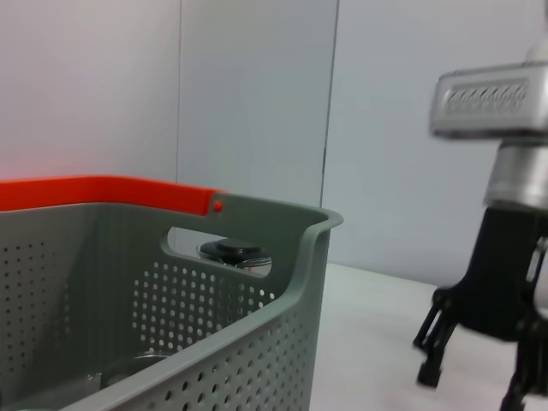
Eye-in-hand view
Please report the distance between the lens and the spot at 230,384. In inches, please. About 10.0 in from the camera.
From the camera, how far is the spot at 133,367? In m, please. 0.456 m, roughly.
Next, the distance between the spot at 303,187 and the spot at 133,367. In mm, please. That's roughly 475 mm.
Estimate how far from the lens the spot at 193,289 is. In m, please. Depth: 0.449 m.
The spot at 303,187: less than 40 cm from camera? no
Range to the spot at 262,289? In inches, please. Roughly 16.2 in from the viewpoint.
